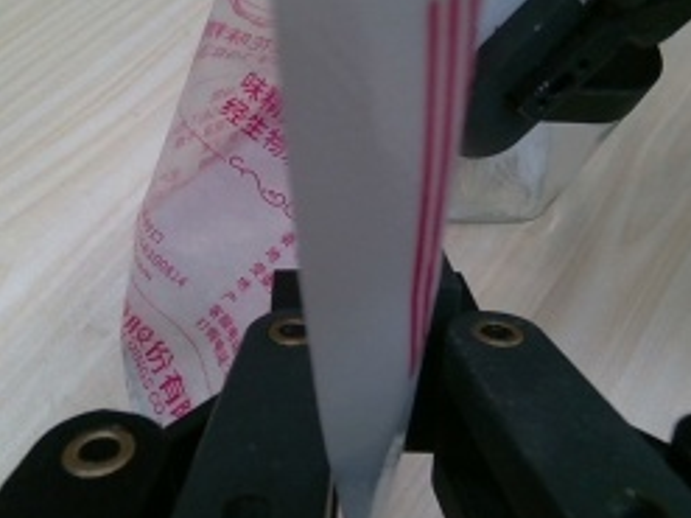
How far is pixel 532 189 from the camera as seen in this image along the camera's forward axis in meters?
0.22

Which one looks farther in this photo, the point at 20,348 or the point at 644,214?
the point at 644,214

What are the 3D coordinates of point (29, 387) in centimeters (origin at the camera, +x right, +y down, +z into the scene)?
(-10.3, 4.2, 19.4)

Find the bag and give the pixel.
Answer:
[365, 186]

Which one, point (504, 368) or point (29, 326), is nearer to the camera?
point (504, 368)

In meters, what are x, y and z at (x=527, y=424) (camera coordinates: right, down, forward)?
(0.018, 0.017, 0.062)

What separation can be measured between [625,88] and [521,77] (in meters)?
0.03

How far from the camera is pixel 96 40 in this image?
0.26 meters

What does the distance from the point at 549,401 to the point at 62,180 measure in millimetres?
213

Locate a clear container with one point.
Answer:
(510, 180)

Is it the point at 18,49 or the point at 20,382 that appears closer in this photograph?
the point at 20,382

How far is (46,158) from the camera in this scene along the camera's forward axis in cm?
23.2

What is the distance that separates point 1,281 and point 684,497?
21.6cm

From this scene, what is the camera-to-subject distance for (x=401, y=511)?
0.635 ft

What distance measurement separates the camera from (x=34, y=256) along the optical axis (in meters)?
0.21

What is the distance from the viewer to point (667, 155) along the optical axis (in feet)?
0.90

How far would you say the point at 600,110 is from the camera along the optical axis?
17.7cm

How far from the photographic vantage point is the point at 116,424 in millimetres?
64
